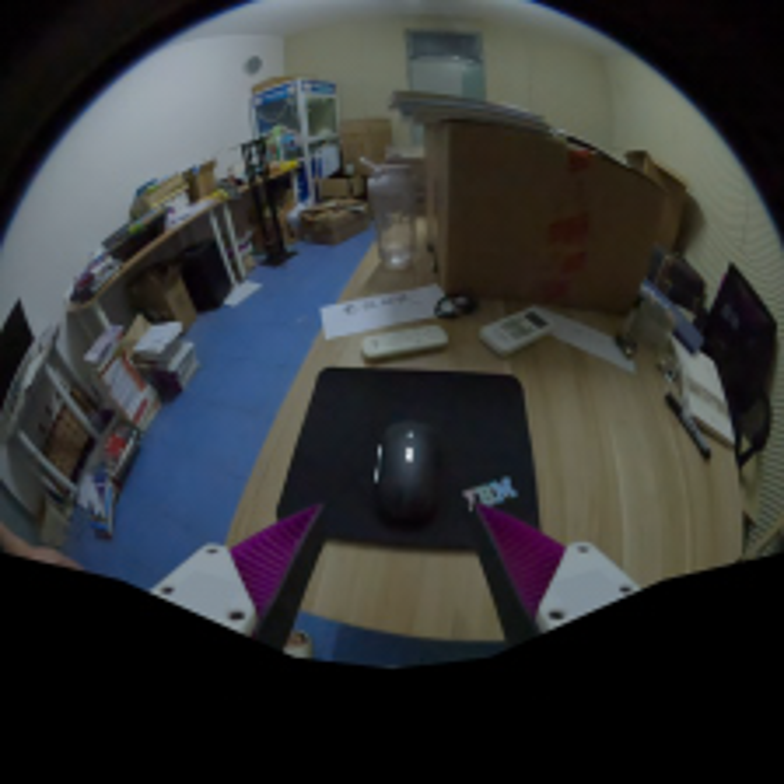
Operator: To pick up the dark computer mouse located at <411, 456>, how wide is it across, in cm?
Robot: 5.4 centimetres
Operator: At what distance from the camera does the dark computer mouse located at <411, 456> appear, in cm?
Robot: 27.4 centimetres
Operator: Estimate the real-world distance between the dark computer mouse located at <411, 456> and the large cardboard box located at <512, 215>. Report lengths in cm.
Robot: 37.2 centimetres
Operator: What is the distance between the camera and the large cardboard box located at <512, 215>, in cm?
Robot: 37.3 centimetres
